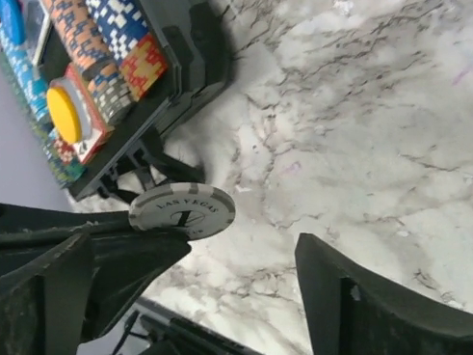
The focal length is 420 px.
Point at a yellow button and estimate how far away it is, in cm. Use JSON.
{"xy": [60, 104], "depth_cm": 34.8}
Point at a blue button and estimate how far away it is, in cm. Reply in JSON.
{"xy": [9, 9], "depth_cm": 35.9}
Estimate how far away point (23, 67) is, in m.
0.428
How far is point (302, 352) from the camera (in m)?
0.354
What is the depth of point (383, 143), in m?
0.218
